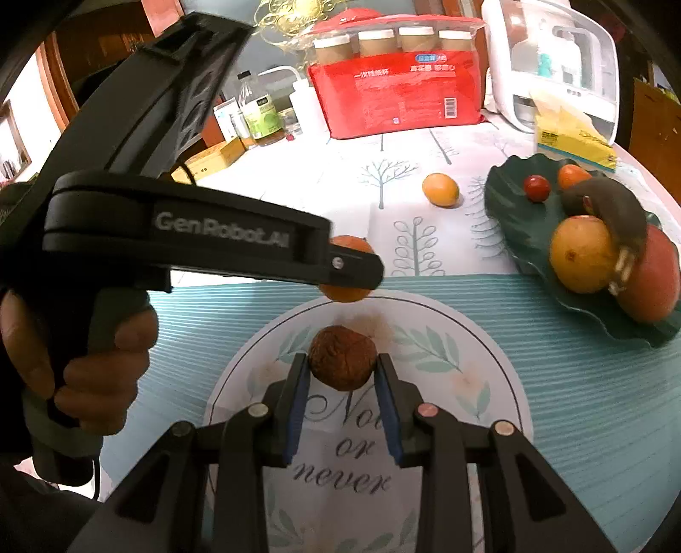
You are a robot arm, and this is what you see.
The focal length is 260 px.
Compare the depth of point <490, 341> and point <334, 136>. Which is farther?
point <334, 136>

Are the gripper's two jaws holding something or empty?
They are holding a round, brown, wrinkled object between their tips.

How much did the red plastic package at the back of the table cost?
The photo doesn't show a price I can read, so I can't tell what it cost.

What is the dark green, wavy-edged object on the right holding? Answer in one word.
Fruit

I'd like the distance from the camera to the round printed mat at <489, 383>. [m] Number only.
0.122

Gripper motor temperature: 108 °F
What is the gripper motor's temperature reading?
108 °F

